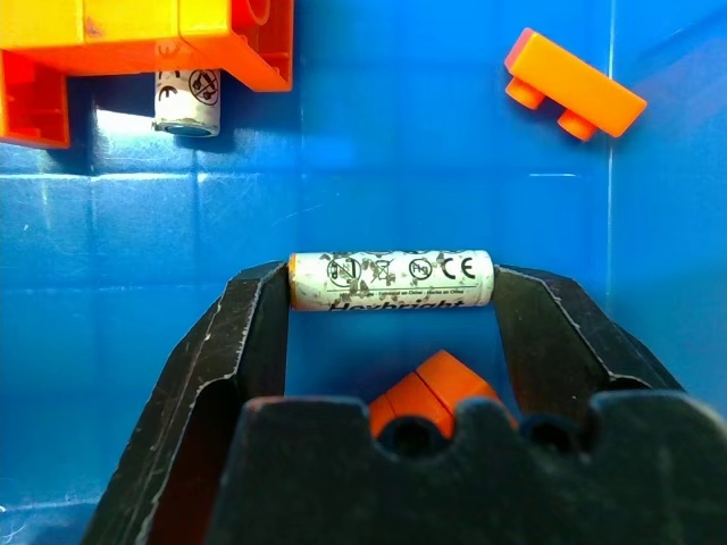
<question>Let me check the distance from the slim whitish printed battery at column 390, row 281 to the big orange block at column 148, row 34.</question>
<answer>About 0.068 m.</answer>
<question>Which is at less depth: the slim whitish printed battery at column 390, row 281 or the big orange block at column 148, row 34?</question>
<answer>The big orange block.</answer>
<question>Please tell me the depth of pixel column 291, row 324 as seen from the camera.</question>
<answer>About 0.116 m.</answer>
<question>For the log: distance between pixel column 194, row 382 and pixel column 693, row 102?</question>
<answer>About 0.116 m.</answer>
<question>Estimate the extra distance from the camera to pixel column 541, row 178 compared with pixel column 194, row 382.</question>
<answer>About 0.056 m.</answer>
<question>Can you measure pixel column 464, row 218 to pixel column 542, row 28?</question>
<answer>About 0.055 m.</answer>
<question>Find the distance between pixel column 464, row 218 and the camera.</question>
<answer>About 0.118 m.</answer>
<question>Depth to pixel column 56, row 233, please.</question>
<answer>About 0.111 m.</answer>
